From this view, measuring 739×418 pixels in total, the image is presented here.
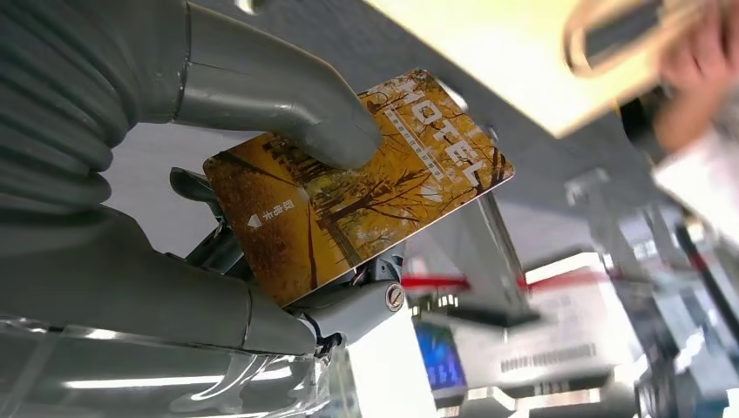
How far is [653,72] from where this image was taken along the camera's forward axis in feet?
1.701

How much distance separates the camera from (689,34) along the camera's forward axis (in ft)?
1.444
